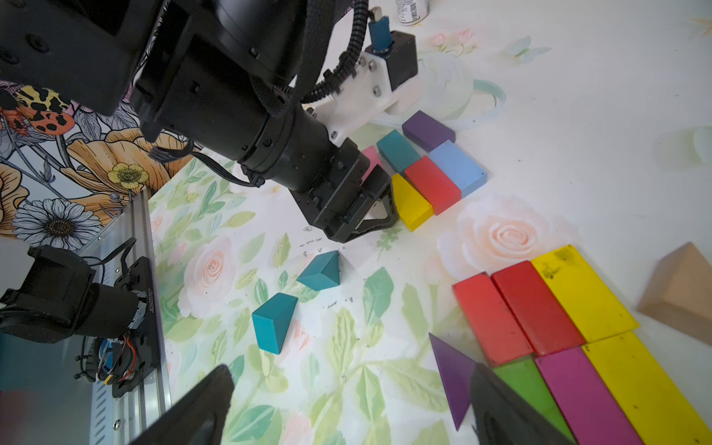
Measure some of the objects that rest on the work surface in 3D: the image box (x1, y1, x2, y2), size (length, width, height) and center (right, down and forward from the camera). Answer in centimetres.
- teal block: [252, 293, 297, 355]; [5.5, 2.8, 2.9]; [-8.7, 9.7, 25.7] cm
- light blue block: [428, 141, 487, 199]; [5.8, 2.9, 1.5]; [10.6, -5.1, 26.5] cm

